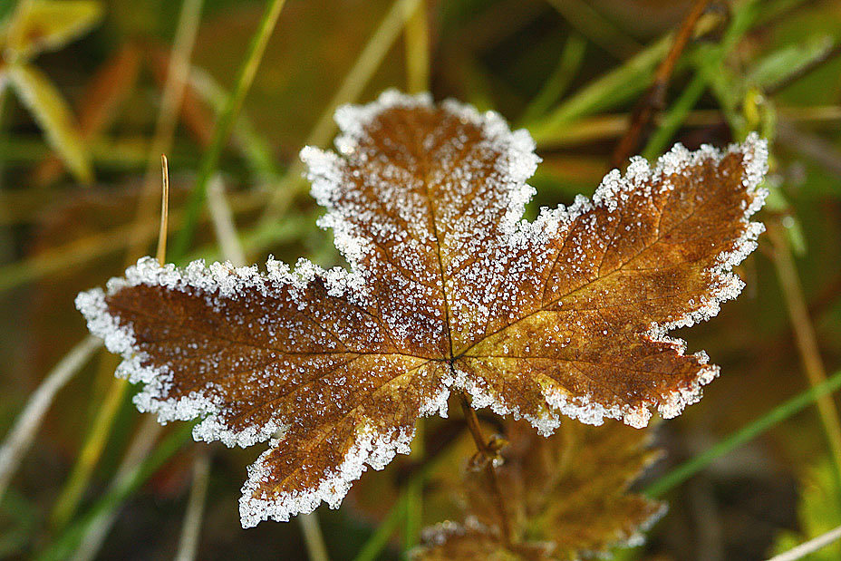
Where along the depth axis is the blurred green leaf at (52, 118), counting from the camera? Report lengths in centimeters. Around 10.9 cm.
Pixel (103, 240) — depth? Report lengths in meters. Around 0.120 m.
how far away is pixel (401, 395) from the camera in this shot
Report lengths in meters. Around 0.059 m.
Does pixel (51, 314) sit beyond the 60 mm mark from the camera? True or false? True.
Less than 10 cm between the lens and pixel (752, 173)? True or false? True.
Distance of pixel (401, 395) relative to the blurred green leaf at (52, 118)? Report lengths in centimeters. Around 7.2 cm.
